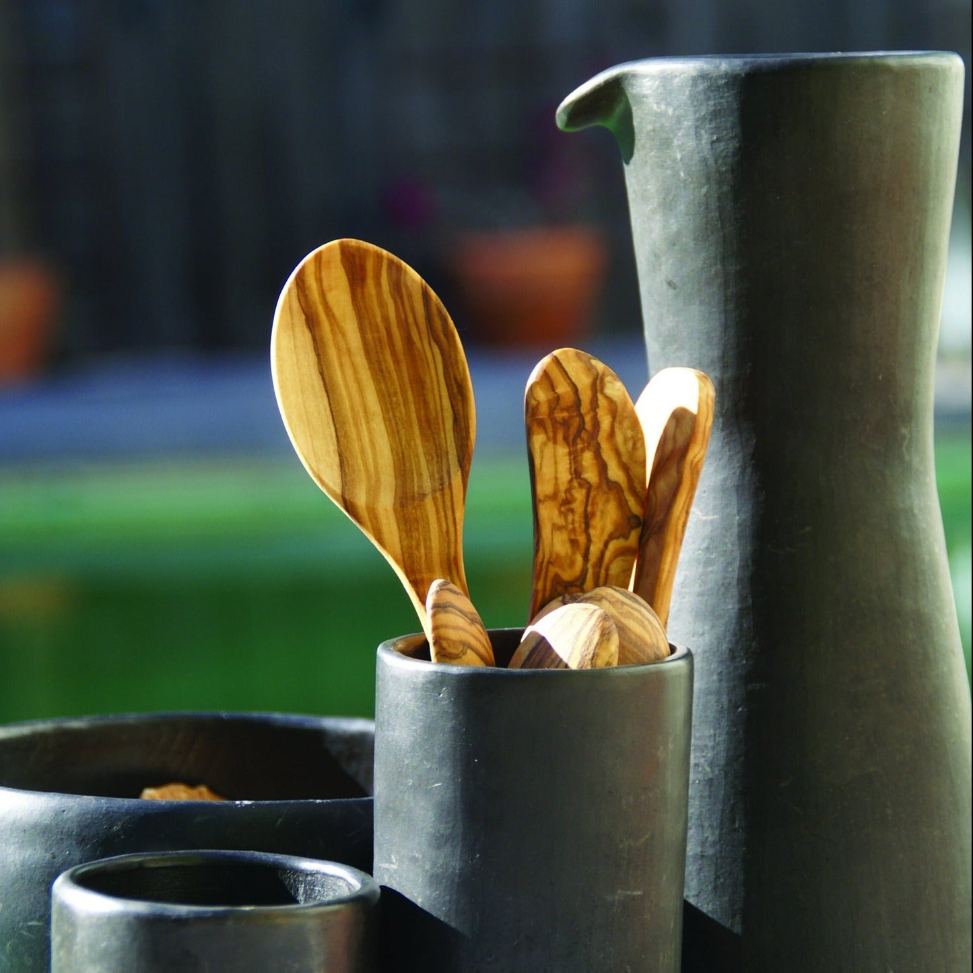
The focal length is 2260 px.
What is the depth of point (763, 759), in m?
0.707
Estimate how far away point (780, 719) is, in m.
0.706
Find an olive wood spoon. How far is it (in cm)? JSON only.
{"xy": [378, 406], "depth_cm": 66.8}
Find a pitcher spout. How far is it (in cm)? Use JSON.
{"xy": [601, 108], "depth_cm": 74.8}
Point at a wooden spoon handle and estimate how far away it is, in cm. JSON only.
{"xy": [583, 477], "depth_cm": 66.7}
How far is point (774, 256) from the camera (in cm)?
70.9
